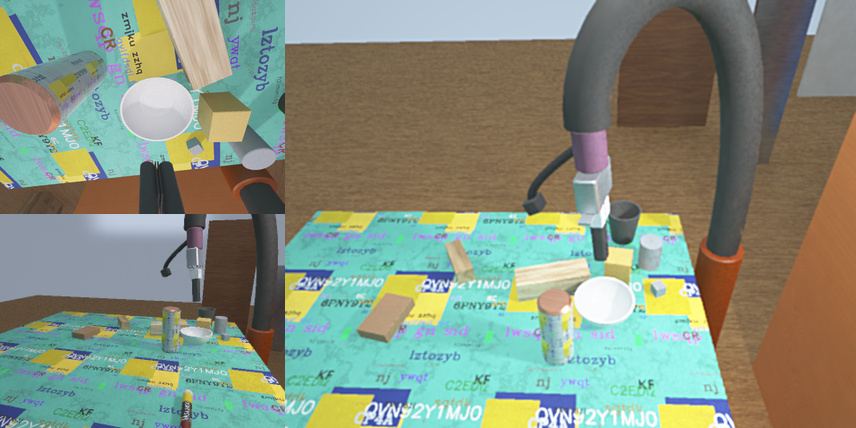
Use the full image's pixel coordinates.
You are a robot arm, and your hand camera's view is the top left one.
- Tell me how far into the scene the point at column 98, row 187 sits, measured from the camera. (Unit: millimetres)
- Relative to the camera, the point at column 98, row 187 sits at a depth of 723mm.
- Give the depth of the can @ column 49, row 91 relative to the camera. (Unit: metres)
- The can @ column 49, row 91 is at a depth of 0.103m.
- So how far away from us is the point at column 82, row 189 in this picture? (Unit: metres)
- Looking through the camera, the point at column 82, row 189 is about 1.516m away.
